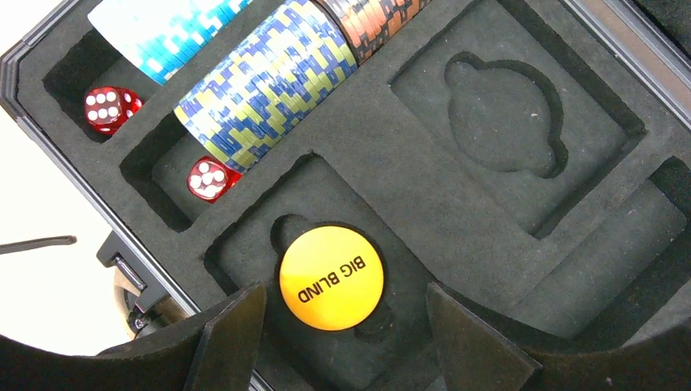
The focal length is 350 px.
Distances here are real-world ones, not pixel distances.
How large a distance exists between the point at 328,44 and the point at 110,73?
11.5 centimetres

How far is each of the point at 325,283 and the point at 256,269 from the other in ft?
0.104

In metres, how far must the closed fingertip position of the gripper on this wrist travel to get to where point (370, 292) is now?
0.020

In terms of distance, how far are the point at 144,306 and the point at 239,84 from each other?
4.08 inches

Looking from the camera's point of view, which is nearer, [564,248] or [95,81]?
[564,248]

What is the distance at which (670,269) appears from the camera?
0.502 feet

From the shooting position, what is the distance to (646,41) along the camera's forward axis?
0.471 ft

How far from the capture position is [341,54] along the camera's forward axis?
5.36 inches

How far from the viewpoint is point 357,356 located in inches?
6.16

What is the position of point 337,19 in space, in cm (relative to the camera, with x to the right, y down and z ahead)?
(-0.5, -6.7, 13.1)

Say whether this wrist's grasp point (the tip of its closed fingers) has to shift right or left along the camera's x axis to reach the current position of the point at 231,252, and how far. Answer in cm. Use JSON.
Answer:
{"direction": "left", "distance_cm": 5.1}

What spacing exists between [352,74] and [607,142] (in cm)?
11.7

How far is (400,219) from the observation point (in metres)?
0.145

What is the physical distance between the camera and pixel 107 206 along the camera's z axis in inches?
5.84

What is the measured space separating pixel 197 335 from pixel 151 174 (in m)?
0.110

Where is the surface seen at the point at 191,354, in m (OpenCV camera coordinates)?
(-0.035, 0.033, 0.076)

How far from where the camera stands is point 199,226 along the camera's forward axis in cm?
14.7

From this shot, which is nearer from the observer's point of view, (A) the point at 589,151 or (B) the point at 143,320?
(A) the point at 589,151

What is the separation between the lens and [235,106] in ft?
0.428

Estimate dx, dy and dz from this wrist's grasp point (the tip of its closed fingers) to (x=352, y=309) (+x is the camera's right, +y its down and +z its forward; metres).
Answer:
(0.003, 0.014, 0.015)

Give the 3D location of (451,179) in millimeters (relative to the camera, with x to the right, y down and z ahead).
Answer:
(41, -8, 145)

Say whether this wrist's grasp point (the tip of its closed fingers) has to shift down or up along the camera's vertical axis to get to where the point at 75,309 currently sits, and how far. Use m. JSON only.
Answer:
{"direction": "down", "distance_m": 0.027}

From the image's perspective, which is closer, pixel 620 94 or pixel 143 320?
pixel 620 94

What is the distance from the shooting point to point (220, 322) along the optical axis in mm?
93
